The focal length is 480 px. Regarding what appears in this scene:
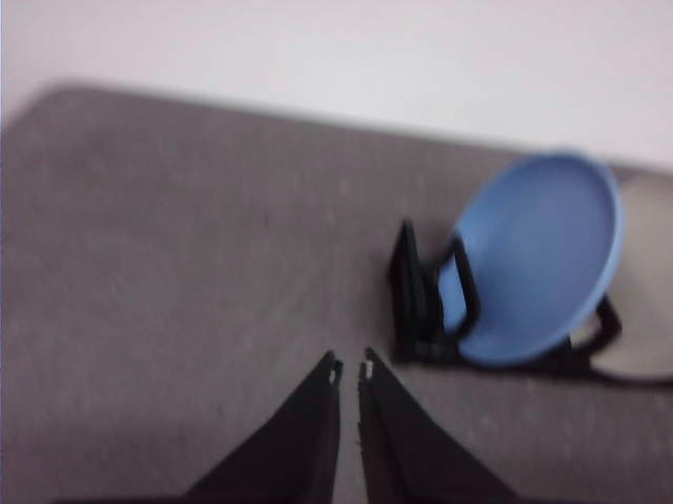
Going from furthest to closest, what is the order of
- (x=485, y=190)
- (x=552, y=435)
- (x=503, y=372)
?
(x=485, y=190) → (x=503, y=372) → (x=552, y=435)

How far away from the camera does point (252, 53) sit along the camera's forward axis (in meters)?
0.708

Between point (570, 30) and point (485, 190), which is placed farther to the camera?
point (570, 30)

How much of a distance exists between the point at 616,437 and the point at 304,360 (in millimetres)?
279

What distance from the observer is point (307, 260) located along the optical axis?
1.689 feet

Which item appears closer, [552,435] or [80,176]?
[552,435]

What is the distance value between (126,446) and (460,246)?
322 mm

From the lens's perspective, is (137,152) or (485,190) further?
(137,152)

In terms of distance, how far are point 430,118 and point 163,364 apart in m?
0.570

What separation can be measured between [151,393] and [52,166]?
13.31 inches

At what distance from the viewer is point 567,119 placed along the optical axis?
0.784m

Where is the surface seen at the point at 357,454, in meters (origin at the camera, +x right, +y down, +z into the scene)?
(0.005, 0.155, 0.366)

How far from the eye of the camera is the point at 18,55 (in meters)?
0.705

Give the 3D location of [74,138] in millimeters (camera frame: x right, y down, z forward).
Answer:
(-349, -144, 607)

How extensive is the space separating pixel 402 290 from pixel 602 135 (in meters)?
0.559

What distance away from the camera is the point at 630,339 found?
1.433 feet

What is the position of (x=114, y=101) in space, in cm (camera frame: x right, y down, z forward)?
(-34.4, -21.9, 70.0)

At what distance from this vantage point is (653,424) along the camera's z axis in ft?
1.416

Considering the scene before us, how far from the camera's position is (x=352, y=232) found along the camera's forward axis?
0.564m

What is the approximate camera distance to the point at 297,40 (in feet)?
2.286

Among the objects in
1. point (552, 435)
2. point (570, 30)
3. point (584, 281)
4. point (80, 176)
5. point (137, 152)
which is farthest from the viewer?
point (570, 30)

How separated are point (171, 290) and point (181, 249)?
2.25 inches

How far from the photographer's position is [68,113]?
651 mm
